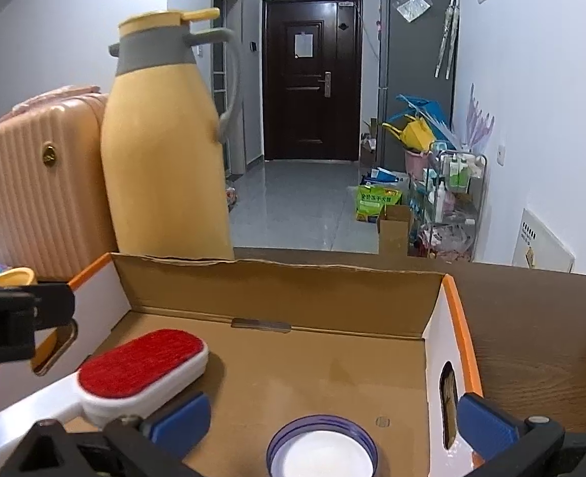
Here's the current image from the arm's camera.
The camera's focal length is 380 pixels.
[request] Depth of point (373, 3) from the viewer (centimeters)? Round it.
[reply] Approx. 361 cm.
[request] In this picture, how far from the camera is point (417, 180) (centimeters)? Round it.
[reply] Approx. 225 cm.
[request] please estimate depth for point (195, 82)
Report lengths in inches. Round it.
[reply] Approx. 13 in.
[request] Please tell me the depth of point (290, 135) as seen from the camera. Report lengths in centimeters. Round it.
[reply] Approx. 436 cm.
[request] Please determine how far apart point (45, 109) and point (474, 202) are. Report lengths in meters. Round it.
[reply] Approx. 1.89 m.
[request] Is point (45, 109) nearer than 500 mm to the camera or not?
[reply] Yep.
